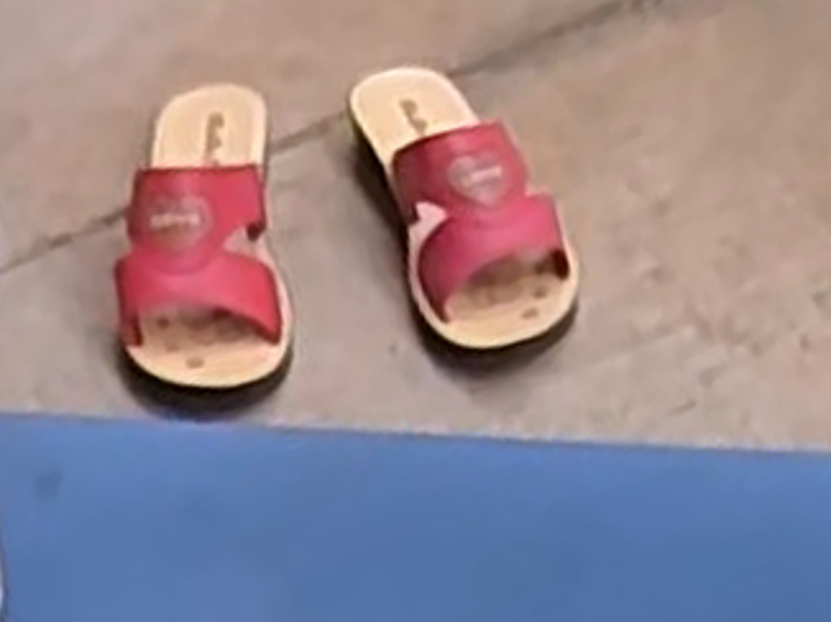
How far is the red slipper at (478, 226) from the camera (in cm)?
107.5
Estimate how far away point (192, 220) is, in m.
1.047
